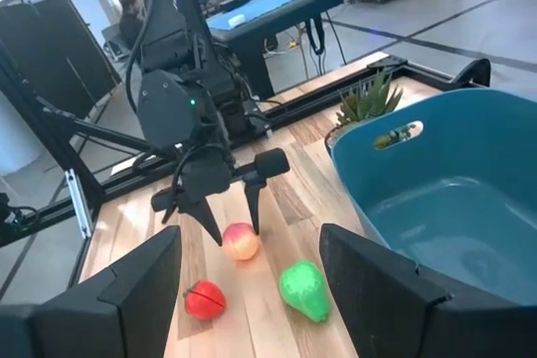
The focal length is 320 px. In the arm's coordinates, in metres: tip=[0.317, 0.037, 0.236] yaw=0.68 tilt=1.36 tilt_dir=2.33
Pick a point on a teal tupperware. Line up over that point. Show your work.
Teal tupperware: pixel (458, 139)
Going straight down, the gripper lands: below the picture
Gap right in the picture ≈ 0.222 m
Gap up in the picture ≈ 0.263 m
Picture right, in the arm's axes = (cos(yaw), sin(yaw)) = (cos(0.68), sin(0.68)) = (0.778, 0.629)
Picture up, in the arm's axes = (-sin(yaw), cos(yaw)) = (-0.629, 0.778)
Move = gap right × picture right + gap up × picture up = 0.222 × (0.778, 0.629) + 0.263 × (-0.629, 0.778) = (0.007, 0.344) m
Target = tip + move = (0.317, 0.037) + (0.007, 0.344) = (0.324, 0.381) m
Length of the move = √(0.007² + 0.344²) = 0.344 m
Lined up before the move (within 0.02 m)? 0.344 ≥ 0.02, so no
